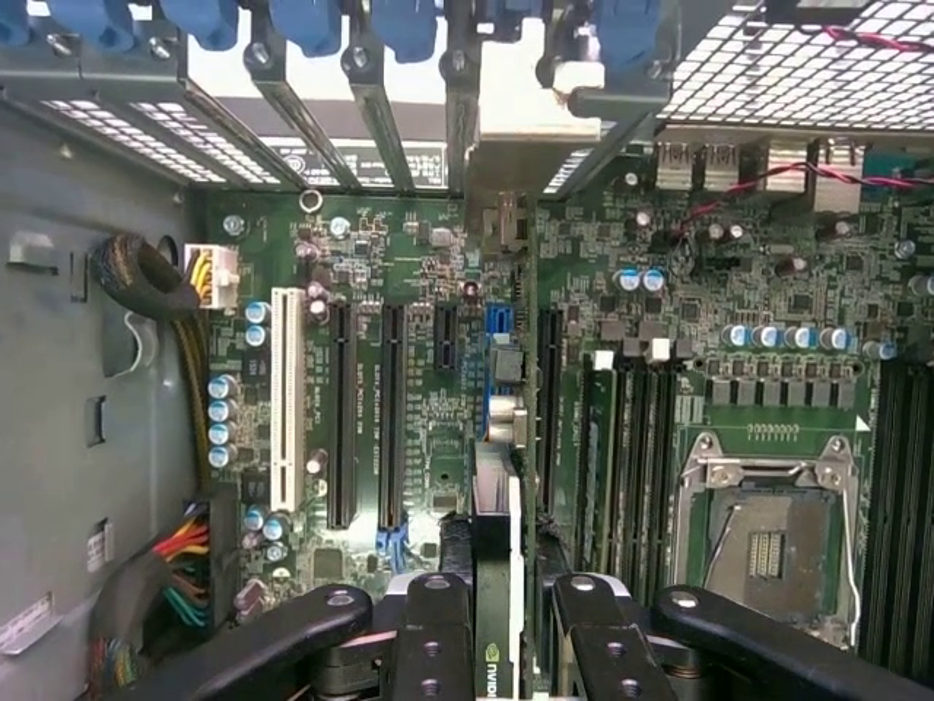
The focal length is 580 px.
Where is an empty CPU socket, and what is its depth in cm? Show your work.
Position in the image: (768, 541)
Endpoints: (676, 528), (851, 536)
Size in pixels = sqrt((851 - 676)^2 + (536 - 528)^2) = 175 px
True size: about 7.1 cm
Distance from the camera = focal length * true size / size in pixels = 580 * 7.1 / 175 = 23.5 cm
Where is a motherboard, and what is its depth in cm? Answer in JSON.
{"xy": [394, 250], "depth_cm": 22.8}
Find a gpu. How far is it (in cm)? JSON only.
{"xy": [498, 568], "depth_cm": 12.4}
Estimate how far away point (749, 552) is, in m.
0.238
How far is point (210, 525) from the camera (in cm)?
21.1
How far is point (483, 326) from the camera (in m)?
0.231
